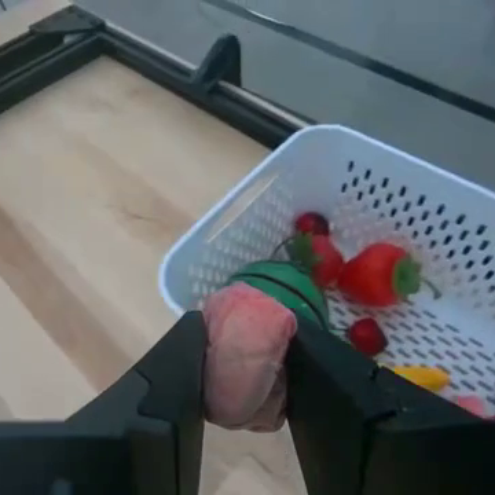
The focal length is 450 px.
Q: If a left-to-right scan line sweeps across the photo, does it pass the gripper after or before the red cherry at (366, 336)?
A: Before
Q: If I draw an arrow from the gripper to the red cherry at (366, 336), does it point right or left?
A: Right
